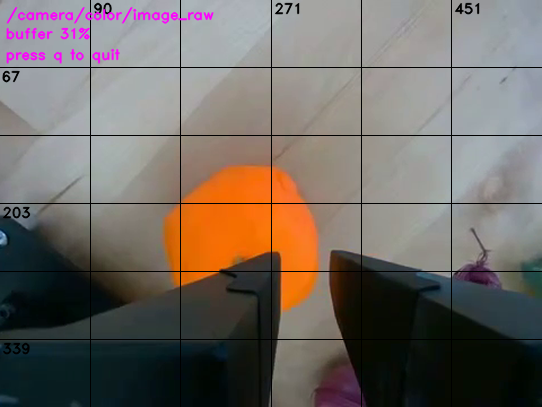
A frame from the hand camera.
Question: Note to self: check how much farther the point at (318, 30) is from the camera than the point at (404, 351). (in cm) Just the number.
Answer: 12.0

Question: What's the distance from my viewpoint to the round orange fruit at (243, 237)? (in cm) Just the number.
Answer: 14.2

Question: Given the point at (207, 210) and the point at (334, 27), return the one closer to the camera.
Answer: point at (207, 210)

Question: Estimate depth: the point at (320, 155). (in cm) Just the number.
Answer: 20.3

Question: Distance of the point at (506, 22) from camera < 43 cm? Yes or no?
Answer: yes

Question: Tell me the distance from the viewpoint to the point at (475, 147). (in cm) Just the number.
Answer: 22.2

